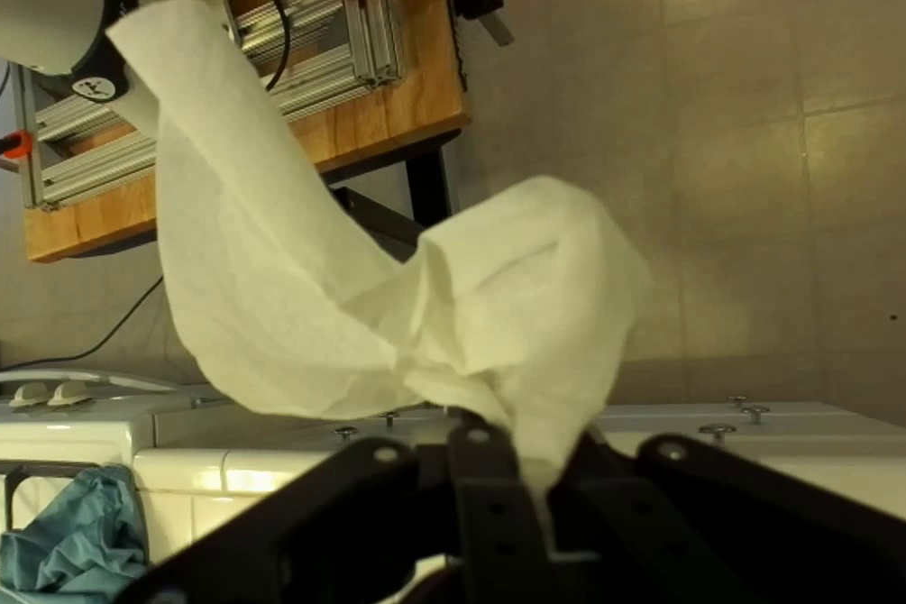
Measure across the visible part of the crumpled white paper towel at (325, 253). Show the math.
Real size ≈ 11.5 cm
Opposite edges: (155, 167), (607, 396)
Size in pixels = sqrt((607 - 155)^2 + (396 - 167)^2) = 507 px
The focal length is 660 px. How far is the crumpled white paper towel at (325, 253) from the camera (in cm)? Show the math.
Distance from the camera = focal length * real size / size in pixels = 660 * 11.5 / 507 = 15.0 cm
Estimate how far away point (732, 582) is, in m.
0.08
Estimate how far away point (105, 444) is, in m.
0.74
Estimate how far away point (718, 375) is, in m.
1.36
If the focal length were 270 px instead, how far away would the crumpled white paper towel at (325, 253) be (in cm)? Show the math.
Distance from the camera = focal length * real size / size in pixels = 270 * 11.5 / 507 = 6.1 cm
